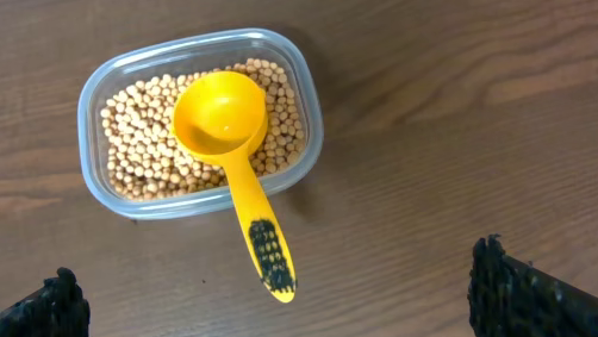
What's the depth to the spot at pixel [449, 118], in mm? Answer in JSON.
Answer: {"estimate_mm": 346}
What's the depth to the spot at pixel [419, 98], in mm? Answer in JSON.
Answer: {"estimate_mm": 349}
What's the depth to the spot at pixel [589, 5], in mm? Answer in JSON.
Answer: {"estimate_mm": 385}
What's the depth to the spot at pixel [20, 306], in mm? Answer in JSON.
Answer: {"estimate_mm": 74}
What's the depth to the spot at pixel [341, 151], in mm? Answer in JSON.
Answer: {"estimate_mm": 331}
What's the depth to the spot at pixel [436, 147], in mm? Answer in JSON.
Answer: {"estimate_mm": 338}
